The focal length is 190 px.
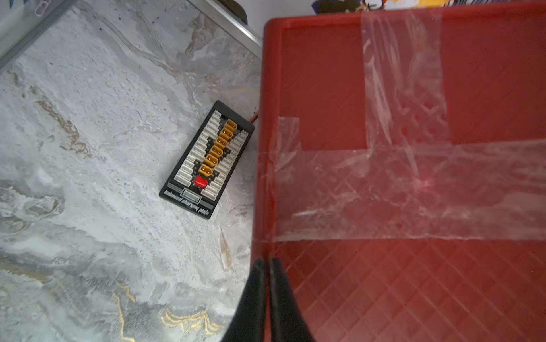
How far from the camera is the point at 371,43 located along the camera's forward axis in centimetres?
11.8

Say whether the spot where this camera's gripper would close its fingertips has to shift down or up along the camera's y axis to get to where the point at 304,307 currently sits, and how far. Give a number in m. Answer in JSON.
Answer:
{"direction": "down", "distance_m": 0.026}

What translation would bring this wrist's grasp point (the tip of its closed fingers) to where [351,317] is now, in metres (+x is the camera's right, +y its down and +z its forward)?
(0.046, 0.031, 0.012)

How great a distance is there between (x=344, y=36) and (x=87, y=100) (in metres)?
0.275

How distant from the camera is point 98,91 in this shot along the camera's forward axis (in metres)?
0.225

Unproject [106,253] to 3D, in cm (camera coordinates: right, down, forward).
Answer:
(-17.7, 9.4, 20.8)

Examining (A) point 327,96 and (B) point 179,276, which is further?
(B) point 179,276

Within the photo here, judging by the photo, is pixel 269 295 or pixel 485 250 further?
pixel 485 250

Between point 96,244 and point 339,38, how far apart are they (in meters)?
0.292

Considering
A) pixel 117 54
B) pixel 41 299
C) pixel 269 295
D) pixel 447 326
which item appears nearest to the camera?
pixel 269 295

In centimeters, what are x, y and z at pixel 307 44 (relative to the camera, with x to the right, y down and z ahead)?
(2.5, -7.0, 12.2)

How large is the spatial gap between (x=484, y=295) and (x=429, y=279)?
0.029 metres

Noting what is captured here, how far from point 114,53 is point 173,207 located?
0.194m

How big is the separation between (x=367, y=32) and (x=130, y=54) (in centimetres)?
27.7

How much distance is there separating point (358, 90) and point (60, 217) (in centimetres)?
29.5

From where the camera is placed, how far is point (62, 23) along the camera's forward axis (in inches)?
8.60

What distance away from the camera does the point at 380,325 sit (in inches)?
4.17

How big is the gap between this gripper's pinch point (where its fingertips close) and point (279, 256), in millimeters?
18

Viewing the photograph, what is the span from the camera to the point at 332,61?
11.9 cm

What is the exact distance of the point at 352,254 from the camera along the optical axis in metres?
0.112

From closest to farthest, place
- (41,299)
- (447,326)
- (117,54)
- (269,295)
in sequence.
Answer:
1. (269,295)
2. (447,326)
3. (41,299)
4. (117,54)

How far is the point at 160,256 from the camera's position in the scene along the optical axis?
230 millimetres

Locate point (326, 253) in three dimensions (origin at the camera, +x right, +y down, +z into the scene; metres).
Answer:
(0.034, 0.051, 0.113)

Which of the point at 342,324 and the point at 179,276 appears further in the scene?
the point at 179,276

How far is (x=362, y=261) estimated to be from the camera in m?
0.112

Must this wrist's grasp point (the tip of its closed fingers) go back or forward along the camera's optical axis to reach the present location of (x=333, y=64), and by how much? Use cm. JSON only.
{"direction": "forward", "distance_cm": 2.3}

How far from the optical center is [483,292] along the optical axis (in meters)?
0.106
